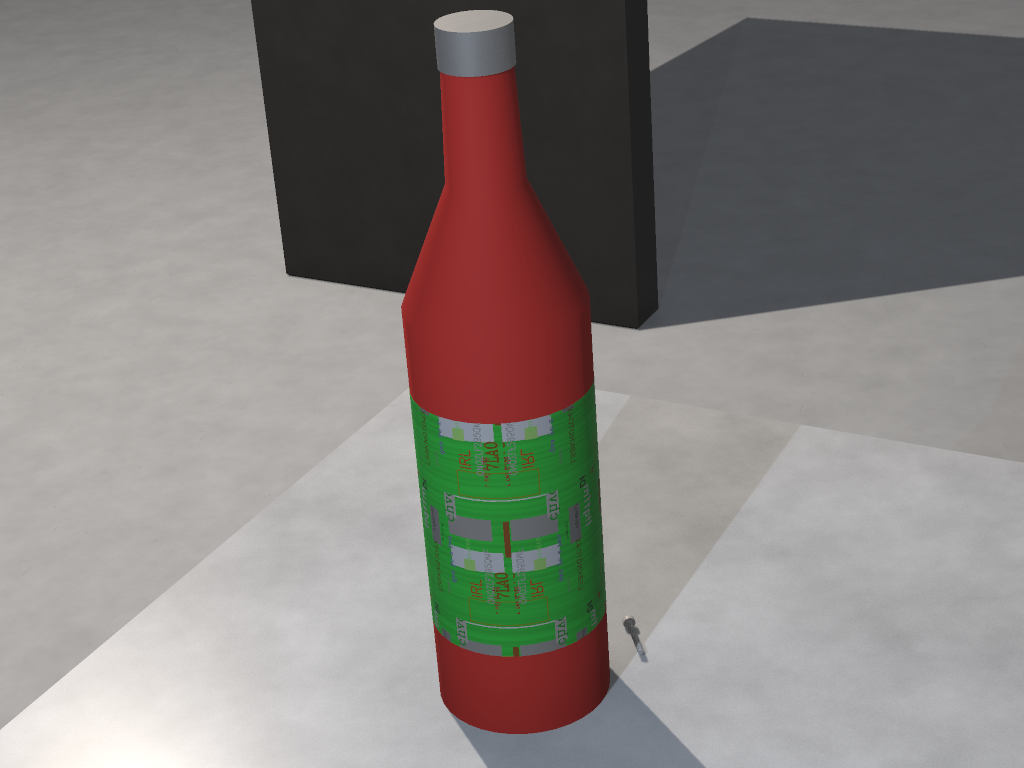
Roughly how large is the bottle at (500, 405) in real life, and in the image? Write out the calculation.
Real span ≈ 30.6 cm
Edge pixels: (478, 10), (520, 733)
Span in pixels = √((520 - 478)² + (733 - 10)²) = 724 px
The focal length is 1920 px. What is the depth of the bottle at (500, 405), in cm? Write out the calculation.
Depth = focal length · real span / span in pixels = 1920 · 30.6 / 724 = 81.1 cm
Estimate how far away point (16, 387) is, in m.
2.567
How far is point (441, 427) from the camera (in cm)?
76.2
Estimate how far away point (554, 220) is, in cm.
258.4
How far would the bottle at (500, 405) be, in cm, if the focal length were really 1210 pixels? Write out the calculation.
Depth = focal length · real span / span in pixels = 1210 · 30.6 / 724 = 51.1 cm
